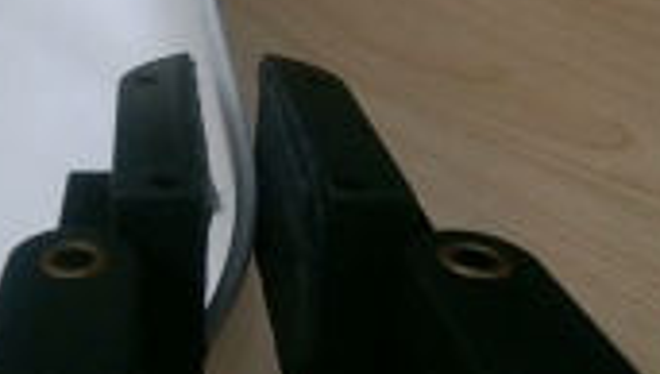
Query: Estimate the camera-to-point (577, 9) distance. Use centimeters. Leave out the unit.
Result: 31.0
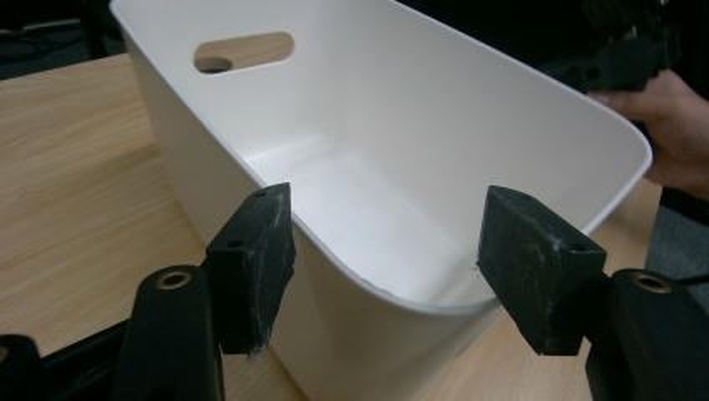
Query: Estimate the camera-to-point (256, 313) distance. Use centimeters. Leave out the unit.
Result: 7.2
